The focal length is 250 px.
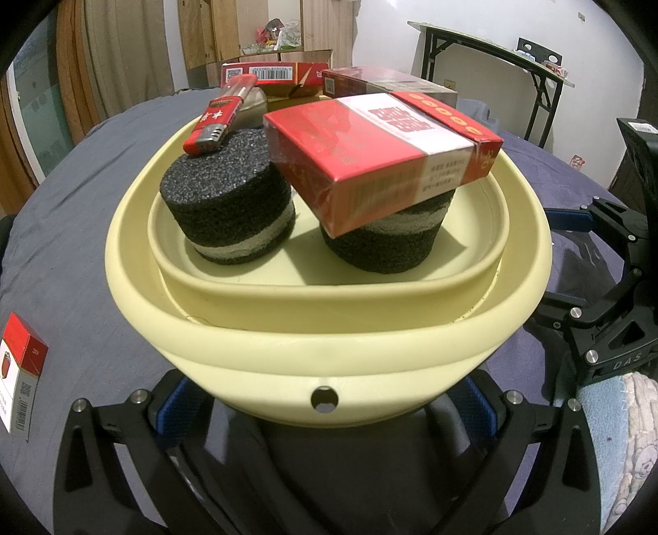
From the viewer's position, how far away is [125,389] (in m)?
0.087

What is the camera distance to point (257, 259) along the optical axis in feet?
0.397

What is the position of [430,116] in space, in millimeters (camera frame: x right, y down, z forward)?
(45, -67, 85)

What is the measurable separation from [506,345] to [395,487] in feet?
0.289

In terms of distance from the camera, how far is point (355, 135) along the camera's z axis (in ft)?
0.231

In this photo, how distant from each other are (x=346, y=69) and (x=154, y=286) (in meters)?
0.186

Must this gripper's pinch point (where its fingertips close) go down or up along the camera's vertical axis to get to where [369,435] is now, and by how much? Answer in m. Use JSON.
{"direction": "down", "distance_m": 0.029}

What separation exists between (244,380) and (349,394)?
29 mm

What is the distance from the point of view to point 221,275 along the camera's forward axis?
116 millimetres

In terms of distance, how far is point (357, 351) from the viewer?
0.204 ft

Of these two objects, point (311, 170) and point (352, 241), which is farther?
point (352, 241)

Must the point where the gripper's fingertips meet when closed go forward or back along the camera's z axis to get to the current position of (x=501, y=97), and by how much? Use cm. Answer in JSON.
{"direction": "forward", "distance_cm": 93.8}

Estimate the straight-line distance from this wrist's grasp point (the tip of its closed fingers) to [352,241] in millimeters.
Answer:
56

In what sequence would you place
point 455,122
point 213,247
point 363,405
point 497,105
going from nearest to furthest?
point 363,405, point 455,122, point 213,247, point 497,105

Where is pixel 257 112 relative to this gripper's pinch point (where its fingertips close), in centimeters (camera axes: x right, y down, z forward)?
(-4.4, -14.2, 0.8)

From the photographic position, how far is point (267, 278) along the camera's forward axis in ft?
0.378

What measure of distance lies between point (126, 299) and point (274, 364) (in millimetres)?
63

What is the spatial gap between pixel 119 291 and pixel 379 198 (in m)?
0.100

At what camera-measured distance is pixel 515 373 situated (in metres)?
0.094

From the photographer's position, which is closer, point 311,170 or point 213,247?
point 311,170

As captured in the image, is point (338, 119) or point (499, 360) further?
point (499, 360)

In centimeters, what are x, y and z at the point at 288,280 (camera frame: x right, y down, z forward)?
(-1.6, 0.2, 11.5)

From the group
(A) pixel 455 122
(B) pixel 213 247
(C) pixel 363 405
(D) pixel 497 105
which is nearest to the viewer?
(C) pixel 363 405

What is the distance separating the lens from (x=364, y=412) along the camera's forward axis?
0.201 feet

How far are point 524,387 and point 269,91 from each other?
10.33 inches

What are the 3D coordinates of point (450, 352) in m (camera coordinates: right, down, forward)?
(0.035, 0.022, 0.063)

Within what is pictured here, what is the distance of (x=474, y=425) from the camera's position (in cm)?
7.0
